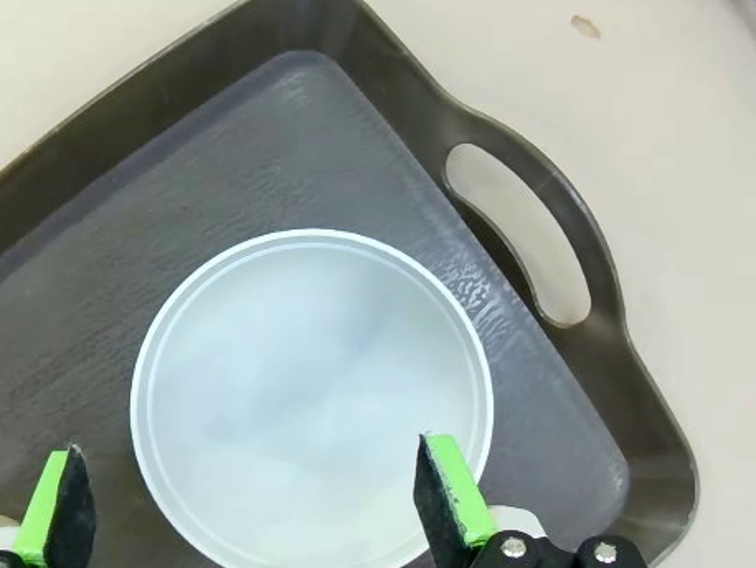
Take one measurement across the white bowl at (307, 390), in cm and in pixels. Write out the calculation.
Real size ≈ 11.5 cm
Edges: (200, 552), (417, 263)
Size in pixels = √((417 − 200)² + (552 − 263)²) = 361 px
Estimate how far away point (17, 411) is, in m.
0.243
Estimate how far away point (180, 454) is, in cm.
19.7
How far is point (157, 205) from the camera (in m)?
0.250
